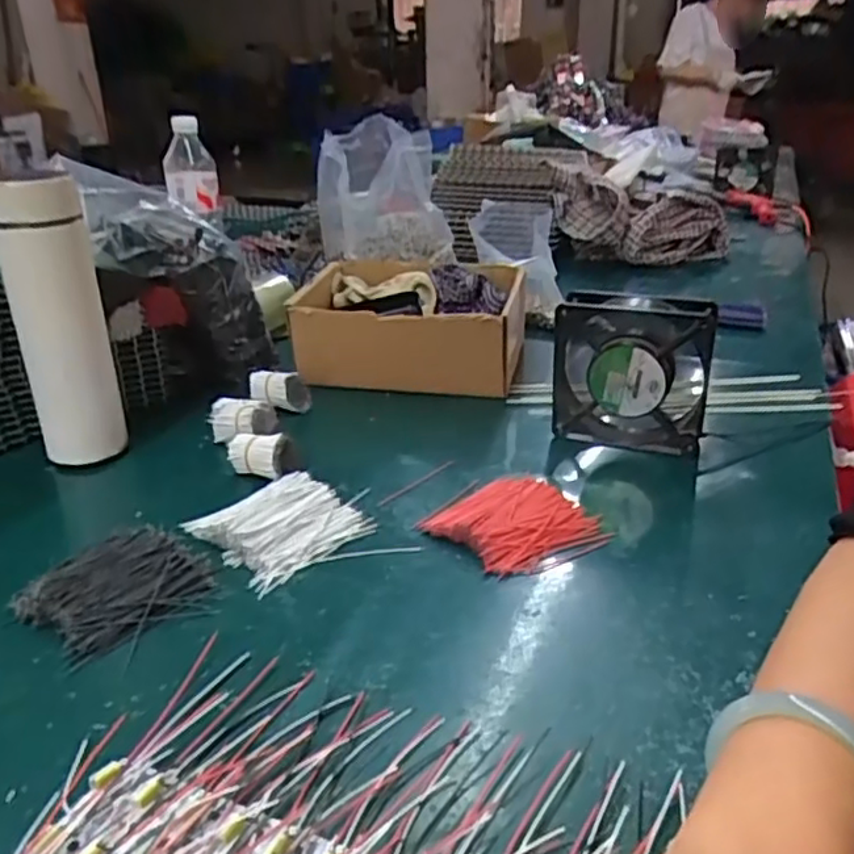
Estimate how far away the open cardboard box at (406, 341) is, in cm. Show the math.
Opposite edges: (286, 315), (525, 327)
Actual size ≈ 24.8 cm
Size in the image = √((525 − 286)² + (327 − 315)²) = 239 px
Focal length ≈ 750 px
Depth = focal length × actual size / size in the image = 750 × 24.8 / 239 = 77.8 cm
